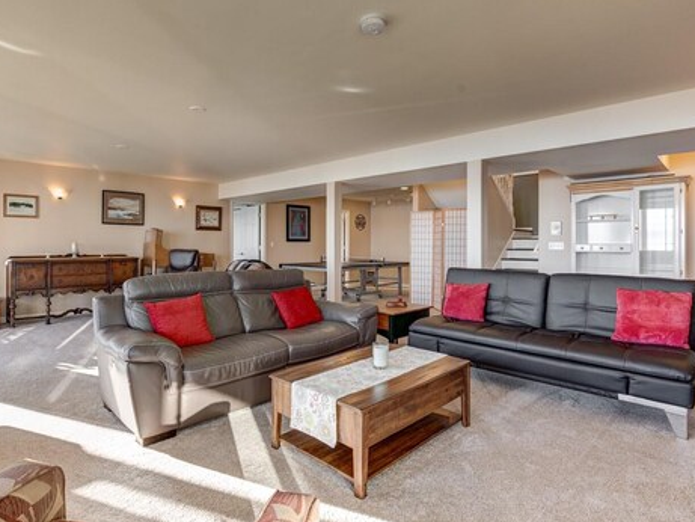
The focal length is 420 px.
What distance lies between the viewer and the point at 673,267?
5.28 metres

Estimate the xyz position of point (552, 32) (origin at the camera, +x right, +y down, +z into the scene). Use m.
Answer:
(1.19, -1.34, 2.47)

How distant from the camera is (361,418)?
2.01m

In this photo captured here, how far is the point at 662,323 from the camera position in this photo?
3110mm

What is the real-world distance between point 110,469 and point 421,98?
339 cm

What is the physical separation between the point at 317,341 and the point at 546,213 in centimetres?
414

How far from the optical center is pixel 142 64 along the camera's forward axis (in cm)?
278

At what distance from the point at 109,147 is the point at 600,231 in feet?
21.1

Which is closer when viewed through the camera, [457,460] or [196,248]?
[457,460]

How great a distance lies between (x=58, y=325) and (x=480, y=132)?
6104 millimetres

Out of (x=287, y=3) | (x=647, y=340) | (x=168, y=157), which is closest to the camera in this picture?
(x=287, y=3)

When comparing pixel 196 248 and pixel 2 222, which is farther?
pixel 196 248

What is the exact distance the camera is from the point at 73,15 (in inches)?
85.1

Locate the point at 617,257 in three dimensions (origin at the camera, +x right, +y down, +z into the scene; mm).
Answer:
(3470, -63, 5634)

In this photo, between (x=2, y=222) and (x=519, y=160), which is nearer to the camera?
(x=519, y=160)

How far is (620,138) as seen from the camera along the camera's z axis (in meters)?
3.79

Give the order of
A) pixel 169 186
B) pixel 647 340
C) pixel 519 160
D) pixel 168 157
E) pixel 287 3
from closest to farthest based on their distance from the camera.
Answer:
1. pixel 287 3
2. pixel 647 340
3. pixel 519 160
4. pixel 168 157
5. pixel 169 186

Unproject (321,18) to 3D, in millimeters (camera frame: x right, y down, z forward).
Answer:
(-147, -1341, 2268)

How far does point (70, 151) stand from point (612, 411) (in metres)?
6.52

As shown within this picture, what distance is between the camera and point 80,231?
662 centimetres

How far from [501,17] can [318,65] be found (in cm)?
119

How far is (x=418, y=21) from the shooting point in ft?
7.62

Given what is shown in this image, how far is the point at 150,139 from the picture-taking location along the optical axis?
4.84 m
